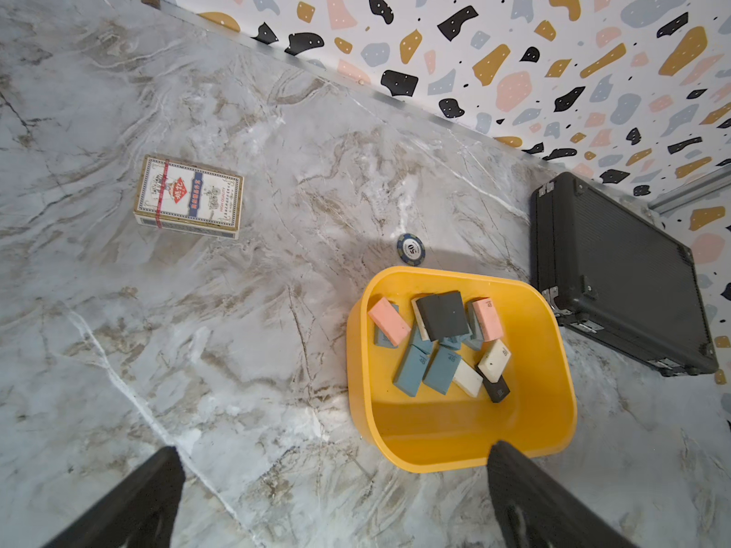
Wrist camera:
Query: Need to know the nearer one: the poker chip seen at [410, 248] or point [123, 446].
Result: Point [123, 446]
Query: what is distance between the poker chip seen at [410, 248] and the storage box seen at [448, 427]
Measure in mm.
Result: 195 mm
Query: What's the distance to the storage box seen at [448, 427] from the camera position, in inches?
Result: 13.2 in
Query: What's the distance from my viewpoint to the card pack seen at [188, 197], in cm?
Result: 27.3 cm
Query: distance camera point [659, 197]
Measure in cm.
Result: 74.8 cm
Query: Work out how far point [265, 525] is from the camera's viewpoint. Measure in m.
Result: 0.237 m
